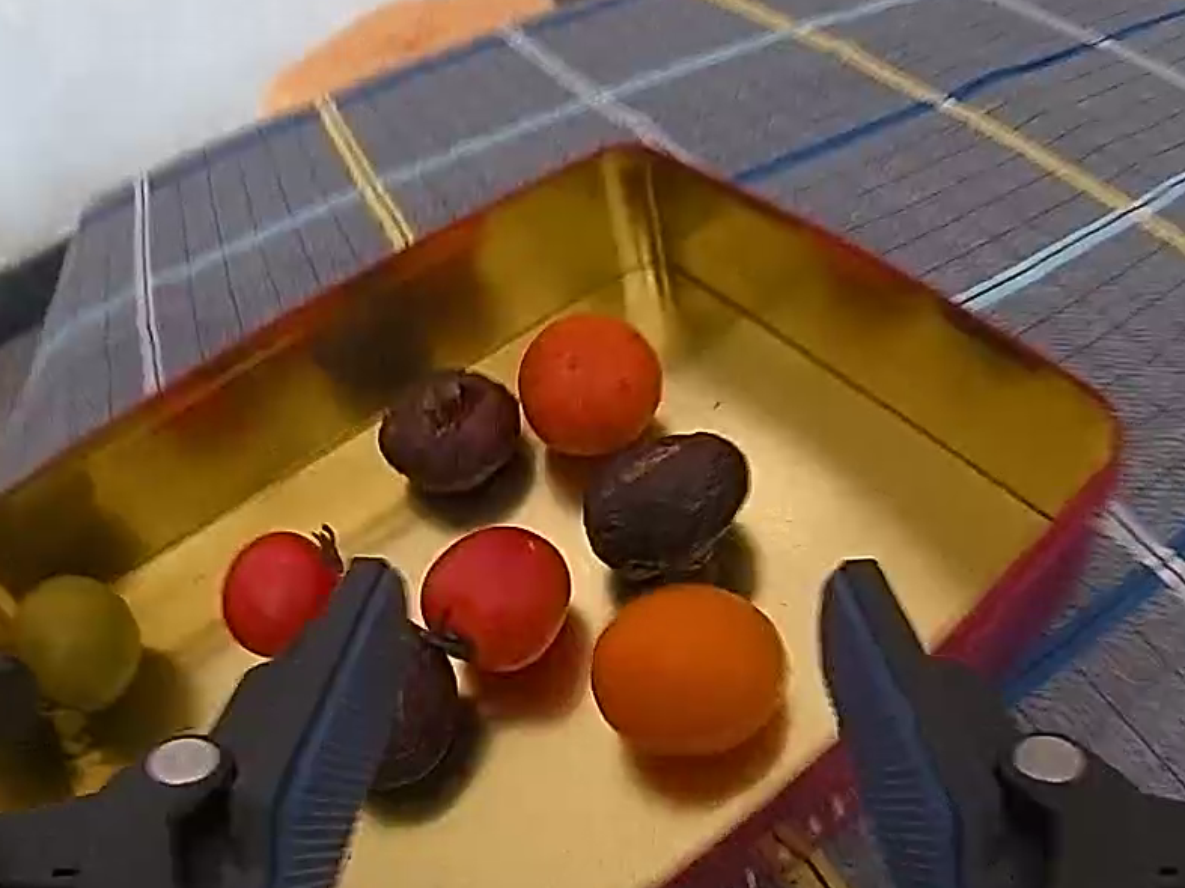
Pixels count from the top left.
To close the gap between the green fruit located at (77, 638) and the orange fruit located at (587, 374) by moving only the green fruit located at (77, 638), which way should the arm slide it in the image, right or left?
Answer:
right
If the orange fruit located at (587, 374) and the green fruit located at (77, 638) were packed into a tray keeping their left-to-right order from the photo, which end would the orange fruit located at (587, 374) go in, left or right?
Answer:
right
